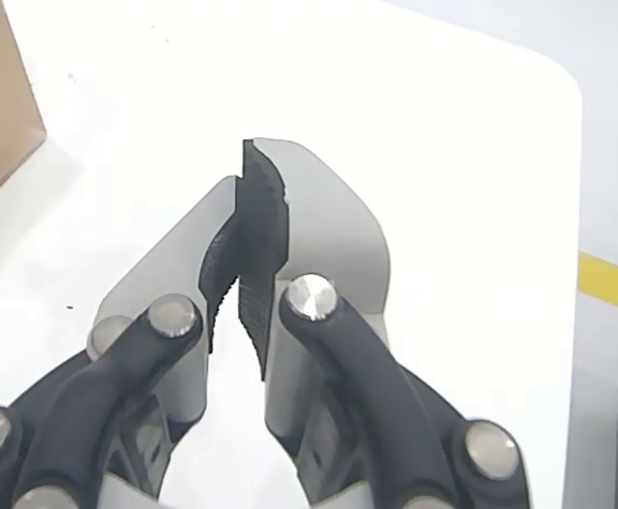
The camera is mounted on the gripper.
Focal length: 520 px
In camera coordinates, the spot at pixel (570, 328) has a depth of 353 mm.
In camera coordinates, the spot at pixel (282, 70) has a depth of 423 mm.
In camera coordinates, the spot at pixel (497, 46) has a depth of 486 mm.
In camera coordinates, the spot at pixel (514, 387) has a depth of 328 mm.
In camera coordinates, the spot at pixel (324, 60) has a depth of 437 mm.
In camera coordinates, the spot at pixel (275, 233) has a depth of 107 mm.
